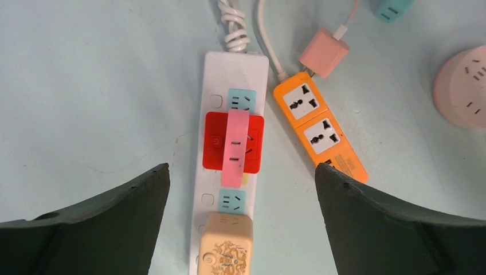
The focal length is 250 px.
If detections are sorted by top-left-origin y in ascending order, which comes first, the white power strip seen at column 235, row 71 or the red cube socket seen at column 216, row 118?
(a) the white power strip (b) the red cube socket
a
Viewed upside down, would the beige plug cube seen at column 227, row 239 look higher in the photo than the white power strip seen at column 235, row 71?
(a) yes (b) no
a
